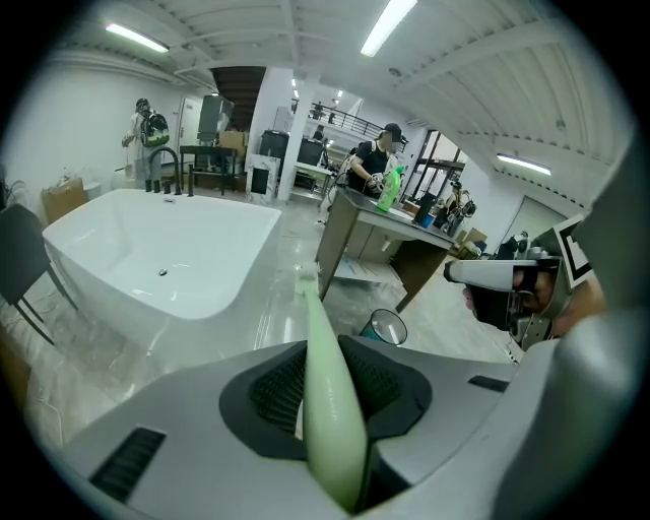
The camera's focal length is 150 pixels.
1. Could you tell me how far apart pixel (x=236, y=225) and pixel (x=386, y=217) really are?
2.2 feet.
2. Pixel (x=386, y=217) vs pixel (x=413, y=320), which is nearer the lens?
Pixel (x=386, y=217).
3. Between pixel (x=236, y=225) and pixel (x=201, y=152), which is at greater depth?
Pixel (x=201, y=152).
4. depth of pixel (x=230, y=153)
6.9 feet.
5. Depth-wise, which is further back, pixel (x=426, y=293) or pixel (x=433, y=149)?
Pixel (x=433, y=149).
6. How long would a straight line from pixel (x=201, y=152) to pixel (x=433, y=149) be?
28.8 feet.
